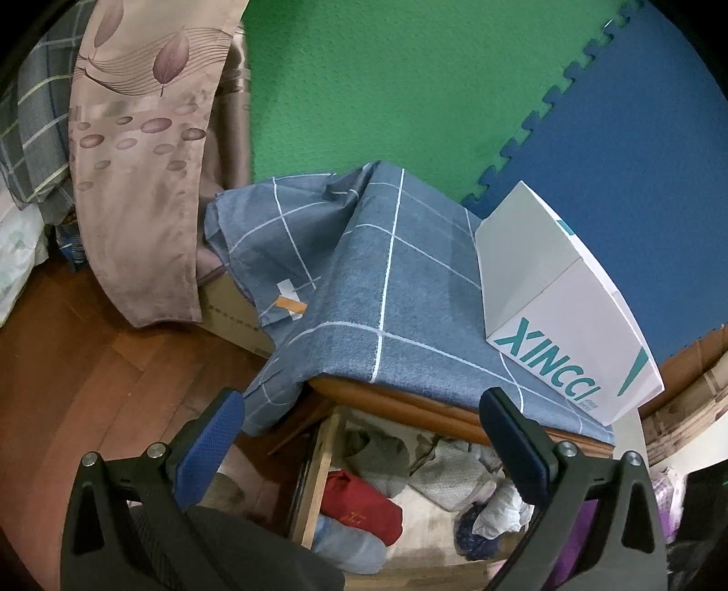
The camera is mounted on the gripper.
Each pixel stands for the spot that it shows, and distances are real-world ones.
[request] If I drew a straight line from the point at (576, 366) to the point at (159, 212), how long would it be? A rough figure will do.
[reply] I get 624 mm.
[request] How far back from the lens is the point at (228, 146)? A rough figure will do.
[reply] Maybe 447 mm.
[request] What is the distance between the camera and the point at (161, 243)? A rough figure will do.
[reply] It's about 397 mm away.
